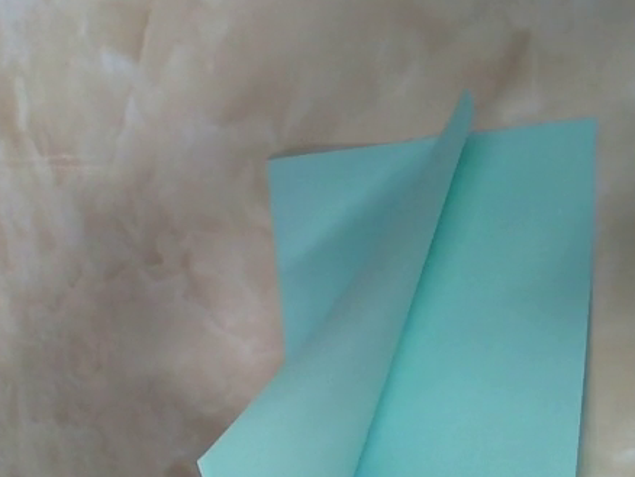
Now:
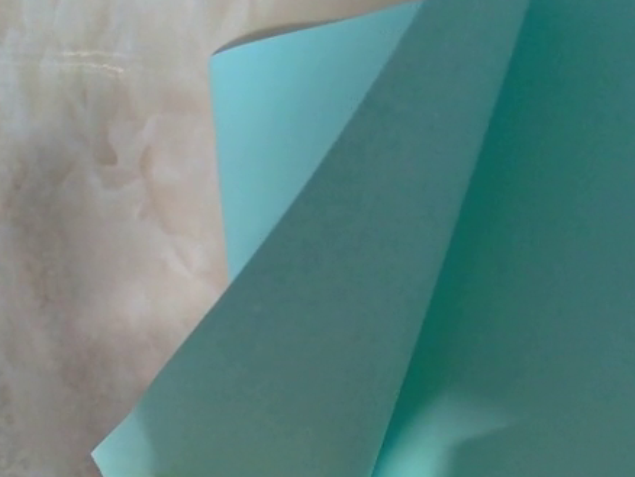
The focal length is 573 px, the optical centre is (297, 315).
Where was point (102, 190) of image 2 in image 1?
[151, 282]
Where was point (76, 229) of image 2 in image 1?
[128, 311]
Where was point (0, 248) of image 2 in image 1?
[53, 333]
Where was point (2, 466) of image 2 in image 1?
out of view
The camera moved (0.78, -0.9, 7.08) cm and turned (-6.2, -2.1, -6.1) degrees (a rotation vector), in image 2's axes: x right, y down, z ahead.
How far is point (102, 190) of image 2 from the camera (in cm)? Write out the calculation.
In image 1: (151, 282)
Lens distortion: small
Without the rotation = (151, 282) rotated by (6.2, 2.1, 6.1) degrees = (179, 205)
Shift in x = 179 - 102 = 77 px
Pixels from centre = 179 - 297 = -118 px
Depth = (focal length * move right - pixels from centre * move ahead) / shift = (573 * 0.78 - (-118) * 7.08) / 77 = (446.94 - (-835.44)) / 77 = 1282.38 / 77 = 16.7 cm
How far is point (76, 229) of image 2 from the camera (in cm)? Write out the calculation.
In image 1: (128, 311)
Lens distortion: small
Without the rotation = (128, 311) rotated by (6.2, 2.1, 6.1) degrees = (154, 232)
Shift in x = 154 - 76 = 78 px
Pixels from centre = 154 - 297 = -143 px
Depth = (focal length * move right - pixels from centre * move ahead) / shift = (573 * 0.78 - (-143) * 7.08) / 78 = (446.94 - (-1012.44)) / 78 = 1459.38 / 78 = 18.7 cm
